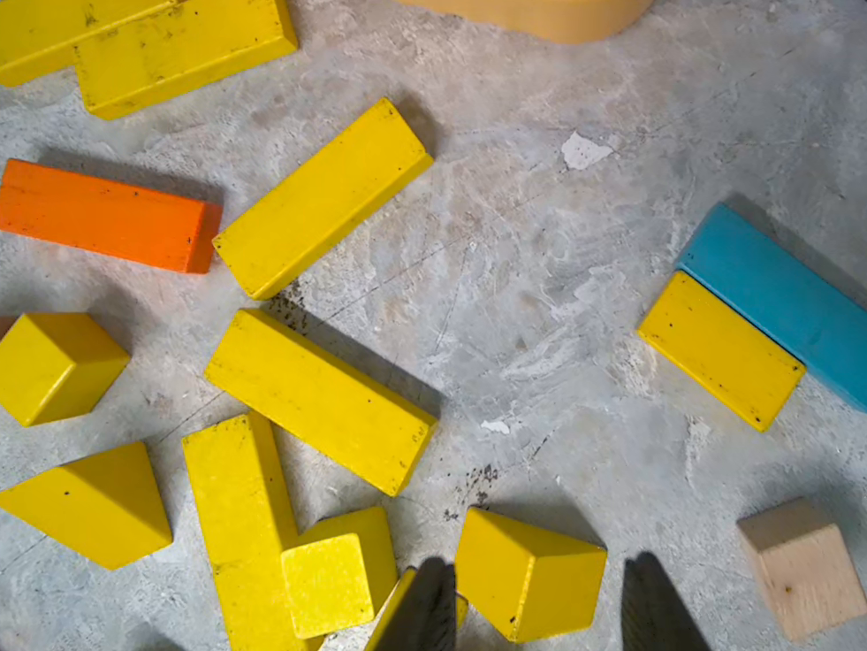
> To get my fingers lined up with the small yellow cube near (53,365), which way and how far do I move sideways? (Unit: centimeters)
Measured sideways from the fingers, the position of the small yellow cube near (53,365) is 17.9 cm to the left.
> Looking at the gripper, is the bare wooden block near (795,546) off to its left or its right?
In this image, the bare wooden block near (795,546) sits on the gripper's right.
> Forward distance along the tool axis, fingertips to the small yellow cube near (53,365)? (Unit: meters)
To be level with the small yellow cube near (53,365), the gripper must still advance 0.120 m.
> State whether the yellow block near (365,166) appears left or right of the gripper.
Relative to my fingers, the yellow block near (365,166) is on my left.
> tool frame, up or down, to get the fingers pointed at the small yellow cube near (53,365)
For pointing at the small yellow cube near (53,365), the required vertical shift in the end effector's frame is down.
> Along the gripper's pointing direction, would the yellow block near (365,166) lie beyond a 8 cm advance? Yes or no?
Yes.
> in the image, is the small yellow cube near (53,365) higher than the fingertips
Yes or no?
Yes.
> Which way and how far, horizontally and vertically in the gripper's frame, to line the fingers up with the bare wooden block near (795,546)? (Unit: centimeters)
To center the bare wooden block near (795,546) on the tool axis, the gripper moves 9.5 cm to the right and 9.2 cm down.
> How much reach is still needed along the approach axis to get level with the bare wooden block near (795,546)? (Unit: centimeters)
The forward distance from the fingertips along the gripper's axis to the bare wooden block near (795,546) is 8.1 cm.
